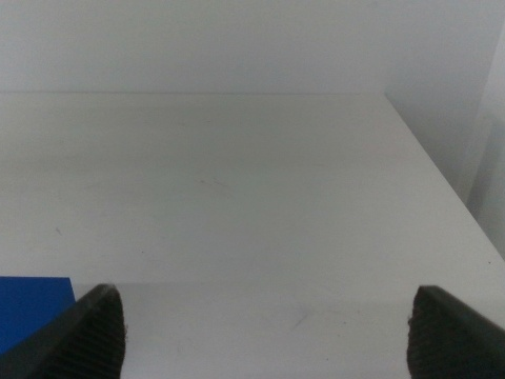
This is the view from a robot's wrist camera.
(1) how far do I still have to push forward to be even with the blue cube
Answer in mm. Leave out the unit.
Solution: 112
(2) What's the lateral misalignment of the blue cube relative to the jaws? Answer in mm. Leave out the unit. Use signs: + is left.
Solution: 129
